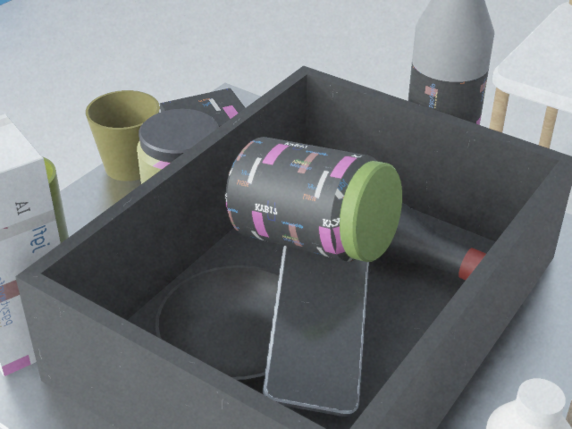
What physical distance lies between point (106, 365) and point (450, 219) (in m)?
0.41

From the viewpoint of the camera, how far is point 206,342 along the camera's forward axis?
0.79 metres

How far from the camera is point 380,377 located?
76.7 centimetres

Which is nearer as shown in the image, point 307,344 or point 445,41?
point 307,344

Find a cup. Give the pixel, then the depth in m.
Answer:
(120, 139), 0.945 m

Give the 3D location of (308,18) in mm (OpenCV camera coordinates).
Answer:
(75, -641, 2946)

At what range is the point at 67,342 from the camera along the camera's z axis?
0.70m

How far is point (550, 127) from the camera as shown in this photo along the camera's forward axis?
85.66 inches

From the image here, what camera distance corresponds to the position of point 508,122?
96.74 inches

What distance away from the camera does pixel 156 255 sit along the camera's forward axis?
2.696 feet

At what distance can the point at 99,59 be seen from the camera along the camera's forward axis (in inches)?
107.34

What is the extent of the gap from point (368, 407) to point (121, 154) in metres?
0.47

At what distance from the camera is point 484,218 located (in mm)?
900

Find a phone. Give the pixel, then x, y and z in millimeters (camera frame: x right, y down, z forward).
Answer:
(317, 333), at (26, 99, 748)

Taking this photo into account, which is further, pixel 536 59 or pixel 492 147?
pixel 536 59

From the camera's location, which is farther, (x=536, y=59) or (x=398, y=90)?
(x=398, y=90)

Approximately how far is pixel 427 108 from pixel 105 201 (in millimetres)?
352

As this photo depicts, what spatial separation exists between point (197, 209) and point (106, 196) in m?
0.16

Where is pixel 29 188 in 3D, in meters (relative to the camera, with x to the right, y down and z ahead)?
(-0.195, -0.020, 0.683)
